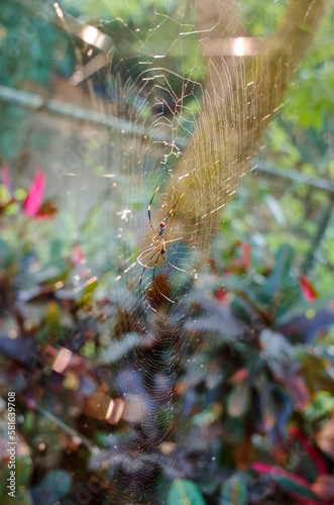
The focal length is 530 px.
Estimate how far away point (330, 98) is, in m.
1.477
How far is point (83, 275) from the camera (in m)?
1.231
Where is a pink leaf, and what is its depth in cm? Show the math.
Location: (35, 195)
Edges: (29, 216), (41, 172)
Size in the image = √((41 − 29)² + (216 − 172)²) = 46 px
Real size ≈ 10.3 cm
Depth = focal length × real size / size in the image = 530 × 10.3 / 46 = 118.7 cm
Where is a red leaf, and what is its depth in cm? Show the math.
Location: (309, 448)
Edges: (292, 426), (326, 473)
Size in the image = √((326 − 292)² + (473 − 426)²) = 58 px
Real size ≈ 12.4 cm
Depth = focal length × real size / size in the image = 530 × 12.4 / 58 = 113.3 cm
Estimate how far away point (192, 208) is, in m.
1.057
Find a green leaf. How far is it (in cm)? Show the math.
Location: (238, 400)
Edges: (234, 416), (243, 382)
Size in the image = √((243 − 234)² + (416 − 382)²) = 35 px
Real size ≈ 7.5 cm
Depth = focal length × real size / size in the image = 530 × 7.5 / 35 = 113.6 cm
